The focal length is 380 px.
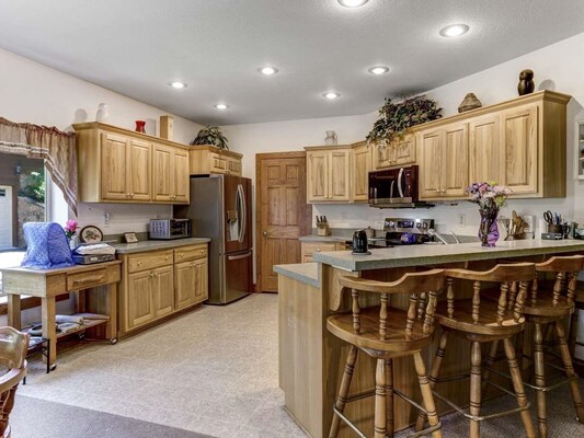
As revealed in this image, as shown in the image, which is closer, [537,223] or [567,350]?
[567,350]

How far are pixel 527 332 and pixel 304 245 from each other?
300 cm

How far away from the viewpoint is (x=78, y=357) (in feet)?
11.1

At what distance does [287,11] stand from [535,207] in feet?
8.52

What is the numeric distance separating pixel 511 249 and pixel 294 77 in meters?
2.69

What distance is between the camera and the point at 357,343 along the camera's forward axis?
166 cm

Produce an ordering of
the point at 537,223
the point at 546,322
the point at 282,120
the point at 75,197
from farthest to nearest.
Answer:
the point at 282,120
the point at 75,197
the point at 537,223
the point at 546,322

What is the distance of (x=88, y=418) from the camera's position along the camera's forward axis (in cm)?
238

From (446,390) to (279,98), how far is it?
141 inches

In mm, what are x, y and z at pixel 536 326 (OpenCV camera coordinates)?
(1362, 601, 2052)

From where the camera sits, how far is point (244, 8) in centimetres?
257

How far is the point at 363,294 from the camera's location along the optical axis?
2.06m

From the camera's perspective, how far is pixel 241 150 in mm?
6046

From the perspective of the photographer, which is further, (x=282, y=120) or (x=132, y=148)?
(x=282, y=120)

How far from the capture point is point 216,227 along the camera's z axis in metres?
5.08

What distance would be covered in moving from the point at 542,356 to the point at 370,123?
3.85 meters

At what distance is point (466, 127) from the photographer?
11.3ft

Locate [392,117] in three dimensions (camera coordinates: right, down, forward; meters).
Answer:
(1.18, -1.18, 4.35)

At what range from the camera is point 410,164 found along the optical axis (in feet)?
13.7

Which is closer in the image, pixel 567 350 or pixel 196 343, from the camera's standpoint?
pixel 567 350

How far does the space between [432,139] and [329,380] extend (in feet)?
9.22

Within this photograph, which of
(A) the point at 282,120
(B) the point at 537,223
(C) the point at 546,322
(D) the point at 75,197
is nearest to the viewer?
(C) the point at 546,322

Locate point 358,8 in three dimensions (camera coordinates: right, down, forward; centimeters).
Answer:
(45, -143, 254)
